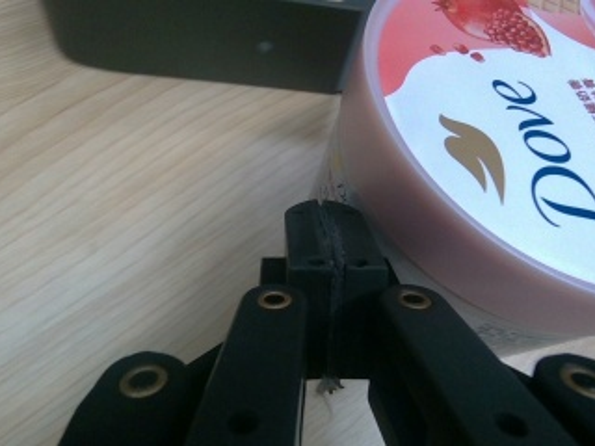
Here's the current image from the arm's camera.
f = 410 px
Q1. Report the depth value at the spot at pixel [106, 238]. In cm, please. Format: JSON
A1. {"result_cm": 12.8}

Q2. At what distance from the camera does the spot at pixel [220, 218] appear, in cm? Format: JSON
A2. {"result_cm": 13.8}

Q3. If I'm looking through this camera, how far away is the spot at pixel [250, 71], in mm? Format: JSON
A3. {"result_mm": 158}

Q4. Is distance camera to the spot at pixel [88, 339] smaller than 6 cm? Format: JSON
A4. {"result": false}

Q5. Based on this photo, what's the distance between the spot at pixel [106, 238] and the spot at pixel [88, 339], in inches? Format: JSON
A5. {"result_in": 1.3}

